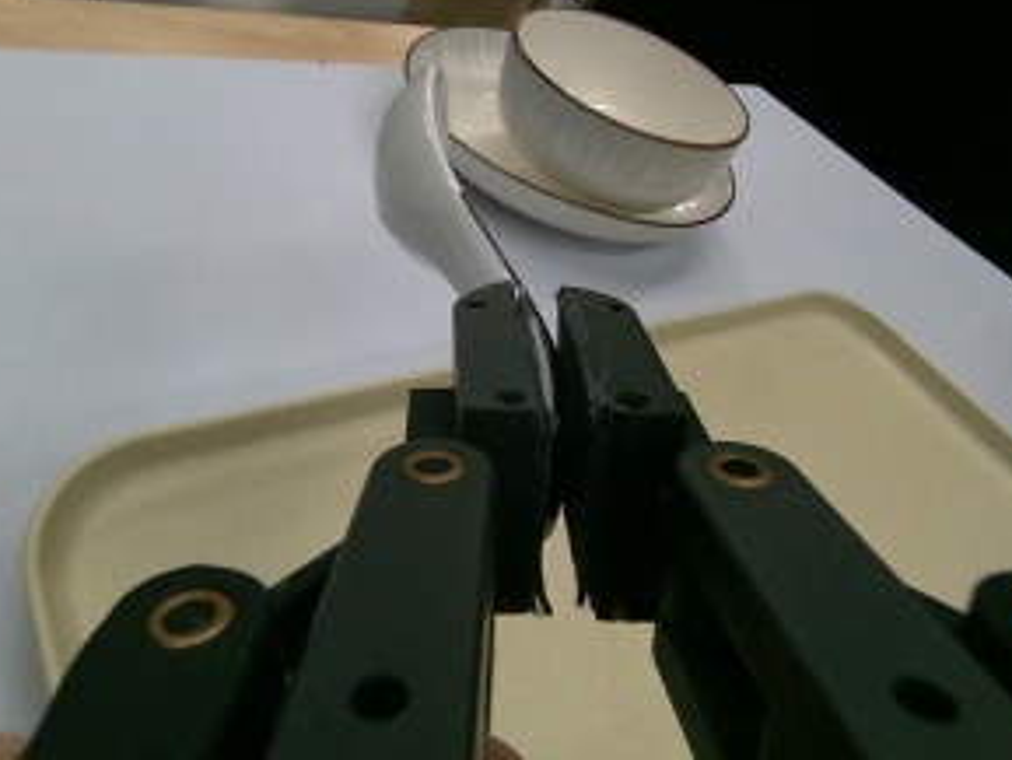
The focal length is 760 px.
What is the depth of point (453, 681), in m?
0.050
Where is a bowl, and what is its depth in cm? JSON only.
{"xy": [628, 152], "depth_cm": 30.6}
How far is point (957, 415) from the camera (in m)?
0.352
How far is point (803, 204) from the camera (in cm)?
48.7
